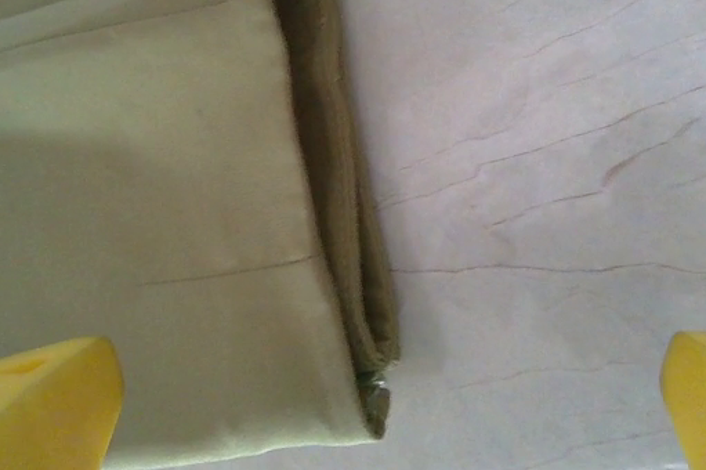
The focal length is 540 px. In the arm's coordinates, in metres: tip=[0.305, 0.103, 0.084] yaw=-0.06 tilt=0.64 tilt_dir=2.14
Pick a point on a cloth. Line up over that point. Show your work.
Cloth: at (158, 192)
Spot straight below the gripper: (488, 288)
Error right in the picture: about -0.107 m
Error up in the picture: about 0.030 m
Picture right, in the arm's axes = (cos(yaw), sin(yaw)) = (cos(-0.06), sin(-0.06)) = (0.998, -0.060)
Picture up, in the arm's axes = (-sin(yaw), cos(yaw)) = (0.060, 0.998)
Move = error right * picture right + error up * picture up = -0.107 * (0.998, -0.060) + 0.030 * (0.060, 0.998) = (-0.105, 0.036) m
Target = tip + move = (0.305, 0.103) + (-0.105, 0.036) = (0.200, 0.139) m
Distance to move = sqrt((-0.105)^2 + 0.036^2) = 0.111 m
Lined up to begin with (within 0.02 m)? 0.111 >= 0.02, so no
